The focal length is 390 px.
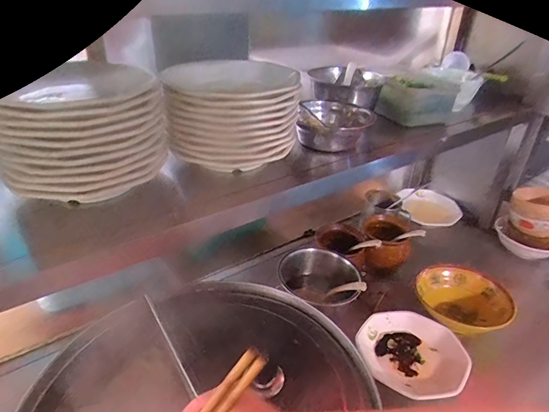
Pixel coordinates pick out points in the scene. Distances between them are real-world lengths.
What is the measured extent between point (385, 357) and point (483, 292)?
266mm

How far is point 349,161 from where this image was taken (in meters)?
0.607

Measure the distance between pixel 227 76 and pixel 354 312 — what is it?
1.556 feet

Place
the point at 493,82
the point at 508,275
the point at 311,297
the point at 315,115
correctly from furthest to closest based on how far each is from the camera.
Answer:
1. the point at 508,275
2. the point at 493,82
3. the point at 311,297
4. the point at 315,115

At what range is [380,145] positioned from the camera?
83.6 centimetres

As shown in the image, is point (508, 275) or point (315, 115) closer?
point (315, 115)

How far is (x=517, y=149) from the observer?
976 mm

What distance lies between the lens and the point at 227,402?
0.340 metres

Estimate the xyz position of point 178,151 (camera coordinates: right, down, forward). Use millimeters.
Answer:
(-121, -69, 489)

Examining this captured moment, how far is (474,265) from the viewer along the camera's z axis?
1.046m

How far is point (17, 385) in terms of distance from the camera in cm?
60.6

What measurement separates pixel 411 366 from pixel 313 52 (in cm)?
80.5

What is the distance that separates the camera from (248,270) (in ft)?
2.799

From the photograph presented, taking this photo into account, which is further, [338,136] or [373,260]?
[373,260]

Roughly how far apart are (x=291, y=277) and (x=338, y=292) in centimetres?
11.1

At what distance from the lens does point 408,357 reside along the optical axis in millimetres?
664

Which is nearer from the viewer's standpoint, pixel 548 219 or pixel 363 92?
pixel 363 92

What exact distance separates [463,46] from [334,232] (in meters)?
0.642

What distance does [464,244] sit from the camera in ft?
3.265

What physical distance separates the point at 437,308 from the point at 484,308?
0.277 ft

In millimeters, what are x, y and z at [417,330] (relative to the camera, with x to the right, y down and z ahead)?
(262, 229, 709)

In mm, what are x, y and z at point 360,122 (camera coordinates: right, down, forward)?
(135, -132, 607)

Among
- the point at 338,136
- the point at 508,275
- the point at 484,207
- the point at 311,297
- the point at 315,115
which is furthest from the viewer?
the point at 484,207
